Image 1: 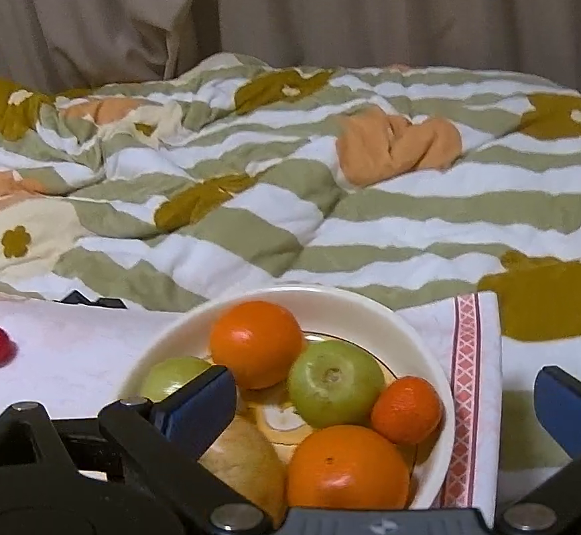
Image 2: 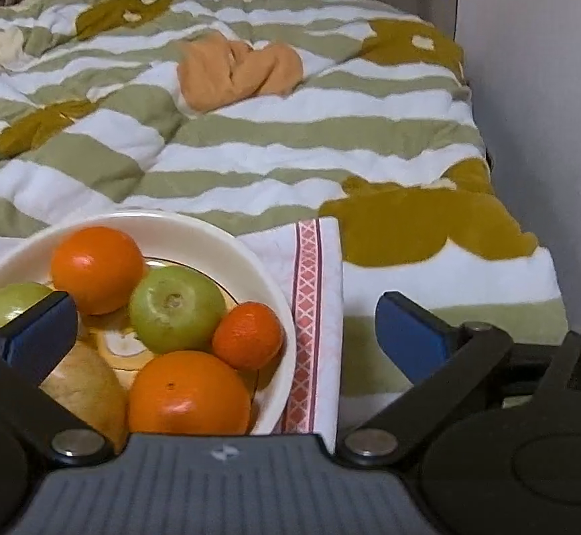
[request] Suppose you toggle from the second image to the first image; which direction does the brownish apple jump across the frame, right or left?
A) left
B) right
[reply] B) right
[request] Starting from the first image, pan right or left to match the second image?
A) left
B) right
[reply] B) right
